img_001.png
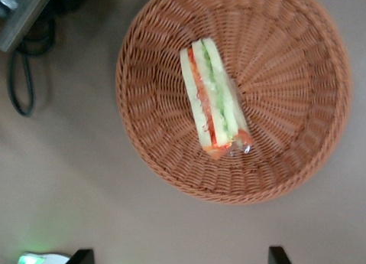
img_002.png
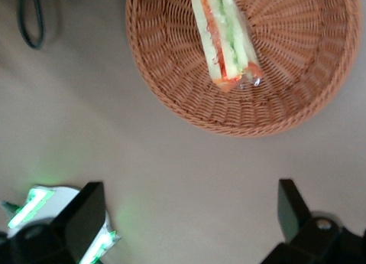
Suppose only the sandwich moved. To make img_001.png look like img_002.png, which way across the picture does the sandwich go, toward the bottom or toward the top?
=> toward the top
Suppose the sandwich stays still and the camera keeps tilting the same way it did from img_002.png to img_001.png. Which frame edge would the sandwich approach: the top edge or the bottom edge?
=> the bottom edge
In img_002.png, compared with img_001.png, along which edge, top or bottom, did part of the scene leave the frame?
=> top
